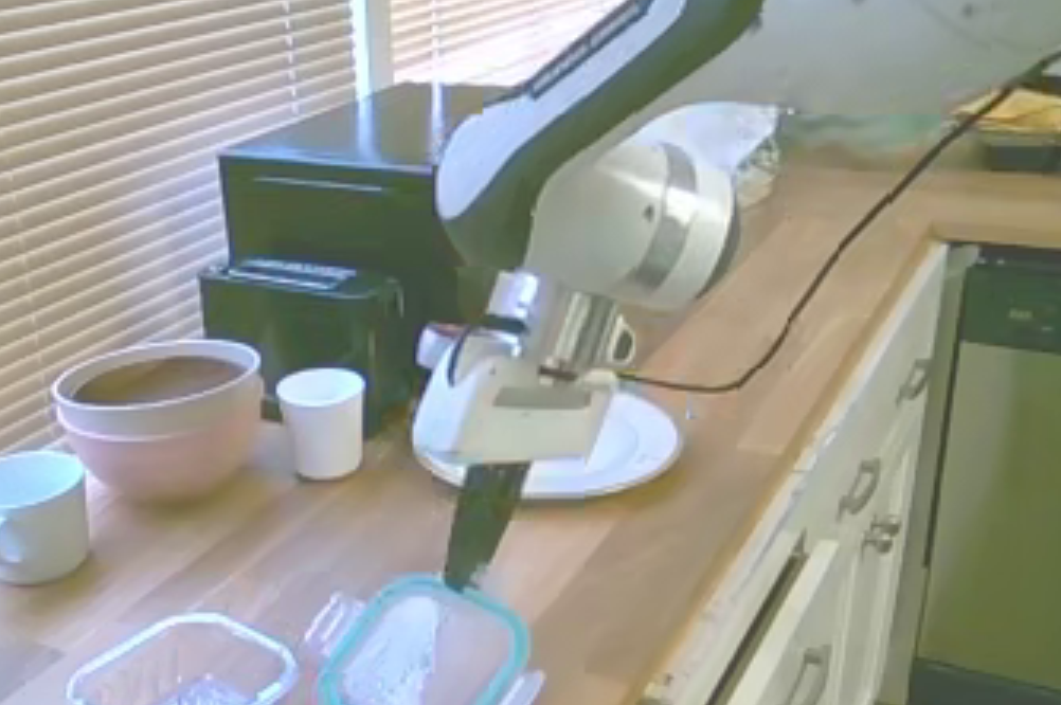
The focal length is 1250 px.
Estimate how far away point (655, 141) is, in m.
0.742
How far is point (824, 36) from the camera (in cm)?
52.6
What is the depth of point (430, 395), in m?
0.790
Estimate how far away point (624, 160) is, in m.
0.701
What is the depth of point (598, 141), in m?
0.621
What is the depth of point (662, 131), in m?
0.757
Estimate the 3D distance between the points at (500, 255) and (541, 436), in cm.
19.9
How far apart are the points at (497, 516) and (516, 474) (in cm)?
3.2
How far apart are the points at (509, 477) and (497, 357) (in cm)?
11.7
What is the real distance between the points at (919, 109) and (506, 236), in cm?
22.2
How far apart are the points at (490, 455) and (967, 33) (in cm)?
40.2
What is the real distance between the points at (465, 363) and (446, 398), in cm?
2.5
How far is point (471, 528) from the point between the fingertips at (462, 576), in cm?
4.2
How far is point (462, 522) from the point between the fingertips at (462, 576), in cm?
4.4
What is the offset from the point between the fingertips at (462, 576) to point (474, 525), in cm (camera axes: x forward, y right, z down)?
-2.5, 0.7, -3.8
